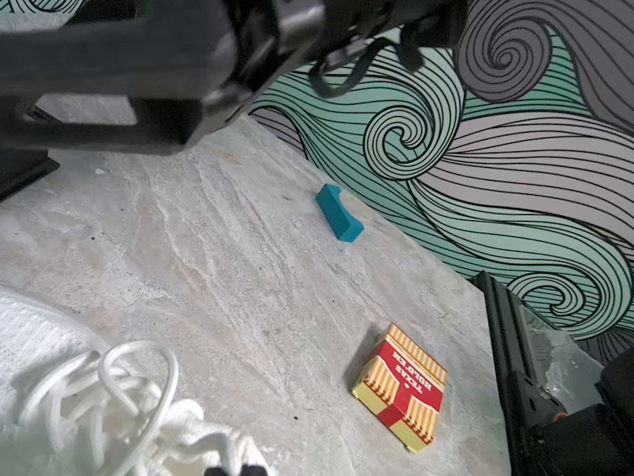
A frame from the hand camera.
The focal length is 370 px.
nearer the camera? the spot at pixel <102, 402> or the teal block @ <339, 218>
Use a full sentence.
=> The spot at pixel <102, 402> and the teal block @ <339, 218> differ in depth, and the closer of them is the spot at pixel <102, 402>.
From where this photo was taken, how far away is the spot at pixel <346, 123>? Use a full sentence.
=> Along the camera's viewing axis, the spot at pixel <346, 123> is 64cm out.
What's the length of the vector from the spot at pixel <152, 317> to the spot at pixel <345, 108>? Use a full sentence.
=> The real-world distance between the spot at pixel <152, 317> and the spot at pixel <345, 108> is approximately 48cm.
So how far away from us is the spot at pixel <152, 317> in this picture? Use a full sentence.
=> From where the picture was taken, the spot at pixel <152, 317> is about 25cm away.
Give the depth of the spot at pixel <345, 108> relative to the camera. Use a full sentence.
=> The z-distance from the camera to the spot at pixel <345, 108> is 63cm.
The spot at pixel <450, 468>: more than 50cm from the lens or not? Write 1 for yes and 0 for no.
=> 0
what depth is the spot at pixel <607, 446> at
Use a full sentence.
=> The range from the camera to the spot at pixel <607, 446> is 36cm.
